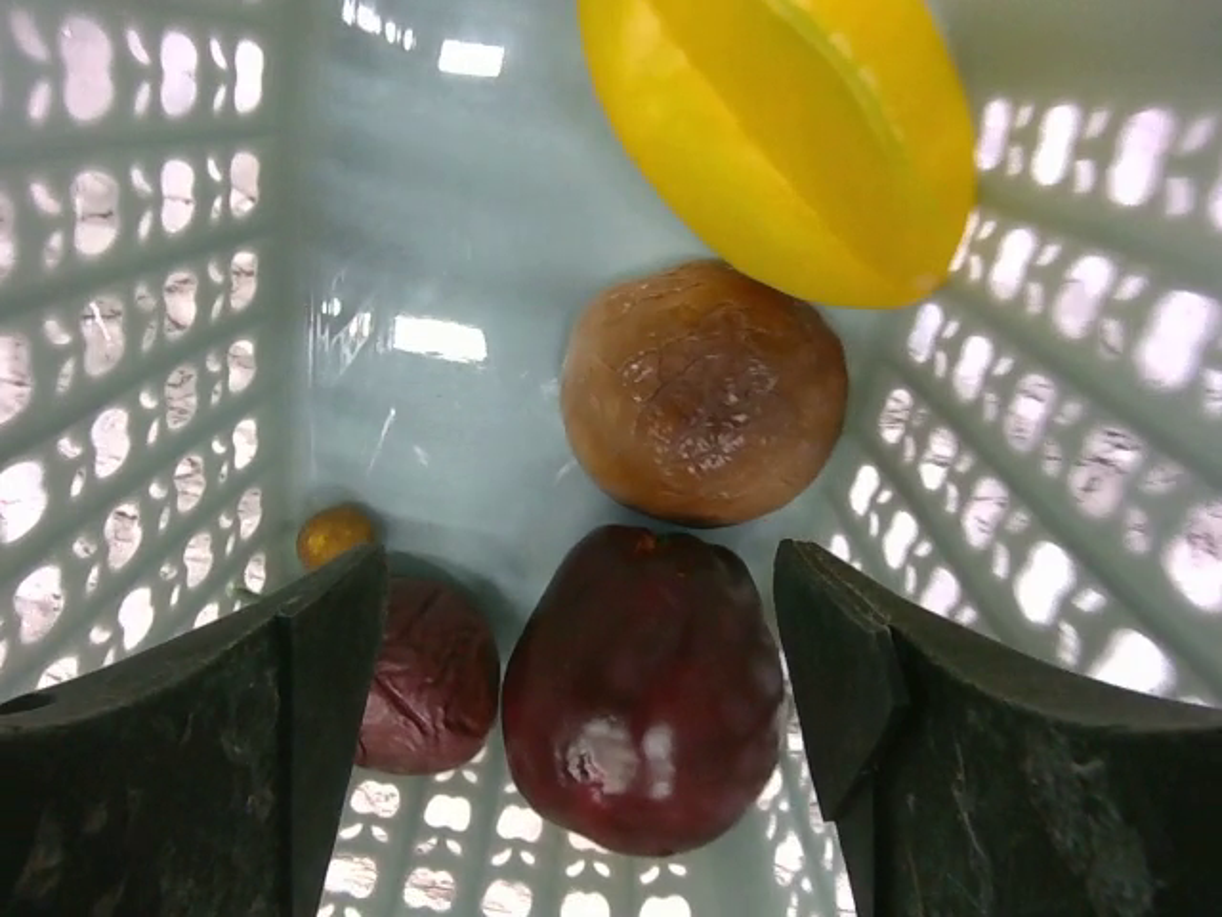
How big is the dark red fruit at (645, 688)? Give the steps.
True size ≈ 7.9 cm
Edge pixels: (622, 853), (667, 535)
Size in pixels = √((667 − 622)² + (853 − 535)²) = 321 px
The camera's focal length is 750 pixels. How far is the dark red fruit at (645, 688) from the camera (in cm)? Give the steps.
Distance from the camera = focal length × true size / size in pixels = 750 × 7.9 / 321 = 18.5 cm
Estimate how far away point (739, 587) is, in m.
0.198
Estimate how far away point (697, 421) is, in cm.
18.1
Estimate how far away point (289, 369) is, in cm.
21.1
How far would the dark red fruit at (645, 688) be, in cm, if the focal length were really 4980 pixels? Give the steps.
Distance from the camera = focal length × true size / size in pixels = 4980 × 7.9 / 321 = 122.6 cm
